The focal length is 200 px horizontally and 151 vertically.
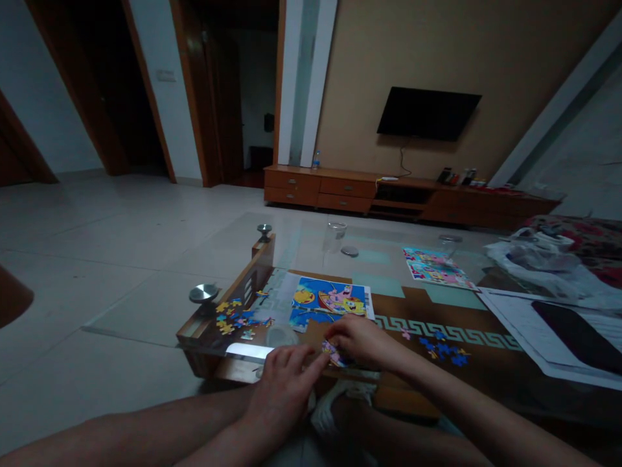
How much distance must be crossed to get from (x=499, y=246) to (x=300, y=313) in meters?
0.734

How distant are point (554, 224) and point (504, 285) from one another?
66.1 centimetres

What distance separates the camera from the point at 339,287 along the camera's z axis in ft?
1.518

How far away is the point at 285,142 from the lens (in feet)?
5.890

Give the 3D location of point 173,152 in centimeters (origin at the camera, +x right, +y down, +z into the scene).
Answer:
(-151.1, -117.8, 218.5)

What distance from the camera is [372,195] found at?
1697 millimetres

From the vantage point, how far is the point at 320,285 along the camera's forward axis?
46.3cm

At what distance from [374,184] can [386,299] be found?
125.4 centimetres

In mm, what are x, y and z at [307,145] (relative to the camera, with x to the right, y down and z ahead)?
(-30, -1045, 1797)

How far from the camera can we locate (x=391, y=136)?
1748 mm

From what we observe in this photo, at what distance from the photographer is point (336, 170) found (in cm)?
189.8

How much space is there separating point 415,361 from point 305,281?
0.897 feet

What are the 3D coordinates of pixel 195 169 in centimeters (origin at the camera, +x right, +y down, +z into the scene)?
(-130.9, -95.6, 225.8)

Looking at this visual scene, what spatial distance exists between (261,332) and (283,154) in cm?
183.5

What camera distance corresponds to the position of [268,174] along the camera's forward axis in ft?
5.509

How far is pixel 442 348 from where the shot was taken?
1.160ft

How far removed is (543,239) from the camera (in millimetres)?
578
